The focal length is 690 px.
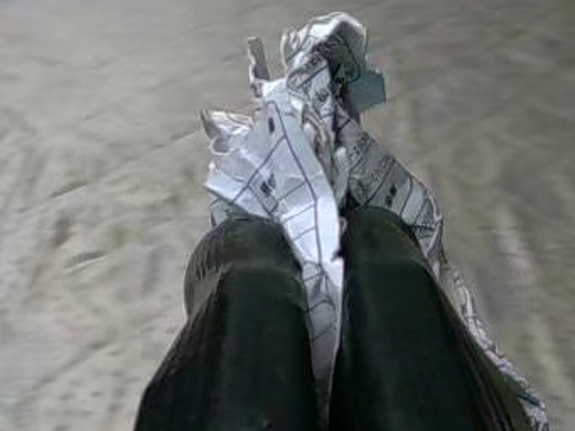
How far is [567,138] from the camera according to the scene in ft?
2.538

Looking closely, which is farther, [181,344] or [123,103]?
[123,103]

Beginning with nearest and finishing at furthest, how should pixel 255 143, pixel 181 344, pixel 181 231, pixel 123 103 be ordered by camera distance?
pixel 181 344 < pixel 255 143 < pixel 181 231 < pixel 123 103

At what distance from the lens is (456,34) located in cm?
93.8

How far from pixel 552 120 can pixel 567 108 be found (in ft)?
0.119

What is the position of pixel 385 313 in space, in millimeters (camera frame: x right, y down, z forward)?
(9, 9, 67)

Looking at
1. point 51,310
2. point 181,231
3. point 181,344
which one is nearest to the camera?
point 181,344

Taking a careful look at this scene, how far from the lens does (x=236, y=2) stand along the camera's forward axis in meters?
0.983

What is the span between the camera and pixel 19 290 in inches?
22.51

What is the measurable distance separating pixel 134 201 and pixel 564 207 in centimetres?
41.6

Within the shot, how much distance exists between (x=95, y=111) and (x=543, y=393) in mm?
537

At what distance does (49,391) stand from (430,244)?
0.451 m

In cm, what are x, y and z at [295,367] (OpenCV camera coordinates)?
(0.1, 1.4, 6.3)

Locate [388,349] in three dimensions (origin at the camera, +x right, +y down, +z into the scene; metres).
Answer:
(0.009, 0.012, 0.065)

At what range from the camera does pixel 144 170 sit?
0.696 m

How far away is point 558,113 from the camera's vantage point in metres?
0.811

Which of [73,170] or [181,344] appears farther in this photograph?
[73,170]

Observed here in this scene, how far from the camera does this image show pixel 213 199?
99 millimetres

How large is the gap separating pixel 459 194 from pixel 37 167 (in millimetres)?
426

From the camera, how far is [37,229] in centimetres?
62.7

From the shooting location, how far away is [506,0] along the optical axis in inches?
40.11

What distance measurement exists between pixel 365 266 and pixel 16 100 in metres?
0.794

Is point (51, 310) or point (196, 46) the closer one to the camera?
point (51, 310)
